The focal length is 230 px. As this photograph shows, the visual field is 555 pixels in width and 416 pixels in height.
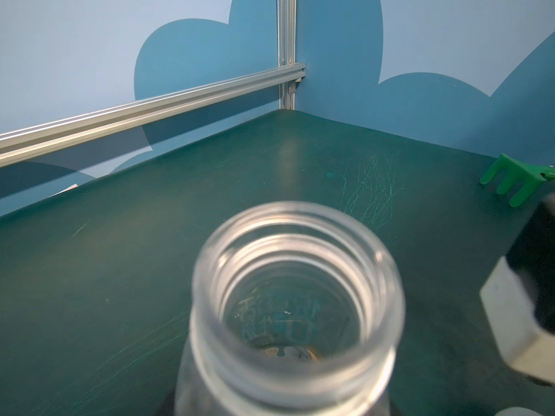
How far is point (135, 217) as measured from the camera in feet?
0.963

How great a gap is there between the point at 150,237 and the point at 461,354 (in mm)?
309

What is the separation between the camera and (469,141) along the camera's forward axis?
0.472 meters

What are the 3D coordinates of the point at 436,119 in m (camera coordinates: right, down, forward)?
(0.338, -0.176, 0.494)

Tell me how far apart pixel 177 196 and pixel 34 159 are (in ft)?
0.782

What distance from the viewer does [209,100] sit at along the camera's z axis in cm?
48.8

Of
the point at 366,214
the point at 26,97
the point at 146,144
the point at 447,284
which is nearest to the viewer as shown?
the point at 447,284

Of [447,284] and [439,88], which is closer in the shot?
[447,284]

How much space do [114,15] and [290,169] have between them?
35.3cm

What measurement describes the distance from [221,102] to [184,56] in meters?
0.106

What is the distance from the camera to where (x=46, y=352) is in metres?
0.180

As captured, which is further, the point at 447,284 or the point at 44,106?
the point at 44,106

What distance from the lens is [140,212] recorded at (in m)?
0.301

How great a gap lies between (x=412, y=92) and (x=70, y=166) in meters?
0.663

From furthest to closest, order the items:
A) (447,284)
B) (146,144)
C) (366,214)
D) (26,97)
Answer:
(146,144) > (26,97) > (366,214) > (447,284)

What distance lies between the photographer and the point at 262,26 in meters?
0.560

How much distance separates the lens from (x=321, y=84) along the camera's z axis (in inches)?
24.70

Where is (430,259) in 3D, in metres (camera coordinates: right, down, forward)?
(0.157, 0.050, 0.234)

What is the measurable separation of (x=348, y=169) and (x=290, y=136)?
0.146 metres

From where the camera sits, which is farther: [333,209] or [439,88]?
[439,88]

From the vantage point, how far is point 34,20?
324 millimetres

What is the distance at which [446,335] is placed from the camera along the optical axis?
7.08 inches

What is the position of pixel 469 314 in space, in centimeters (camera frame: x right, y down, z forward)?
(16.3, 8.5, 19.1)
